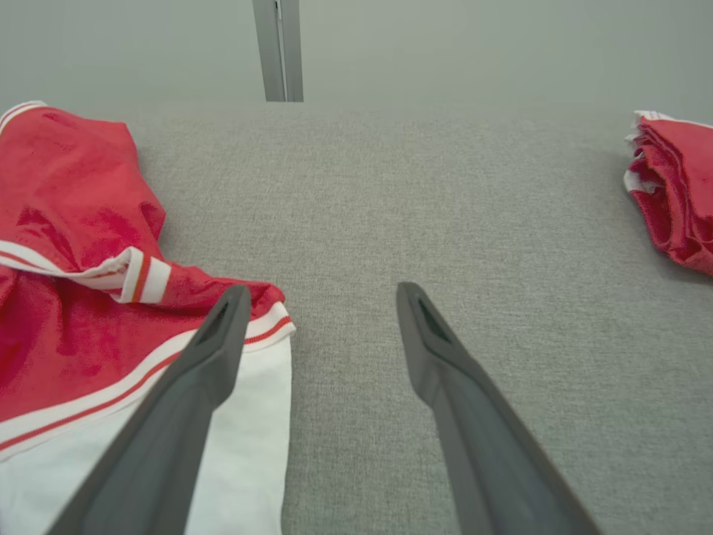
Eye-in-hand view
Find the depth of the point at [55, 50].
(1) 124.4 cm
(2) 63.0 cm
2

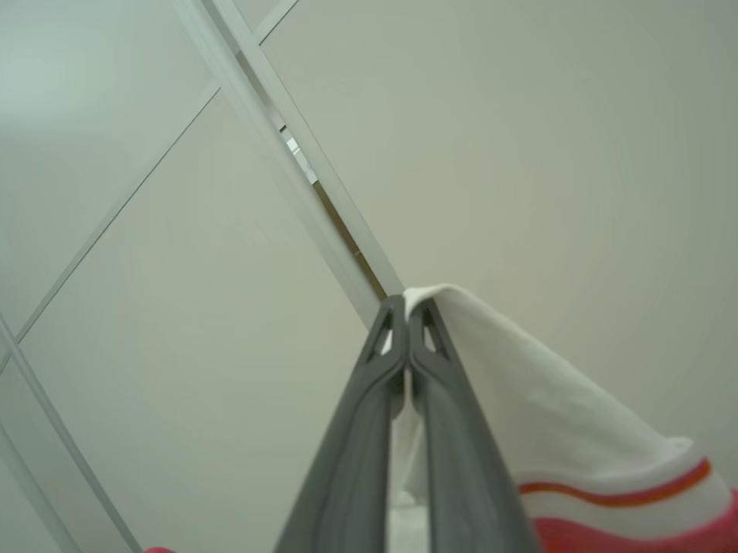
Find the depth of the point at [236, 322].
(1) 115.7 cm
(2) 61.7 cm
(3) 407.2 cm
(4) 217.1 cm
2

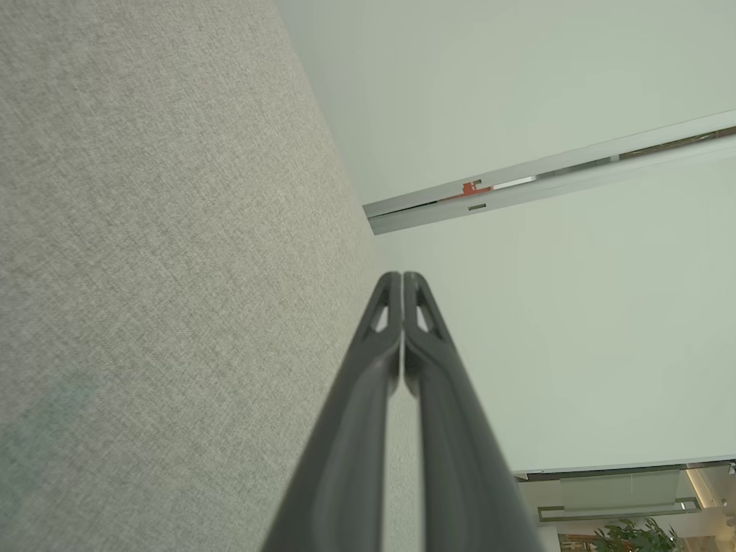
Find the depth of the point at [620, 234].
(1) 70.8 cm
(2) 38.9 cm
1

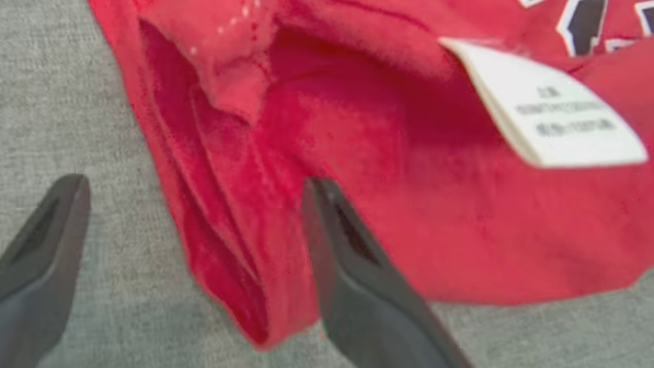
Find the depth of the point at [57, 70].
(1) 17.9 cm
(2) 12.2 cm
2

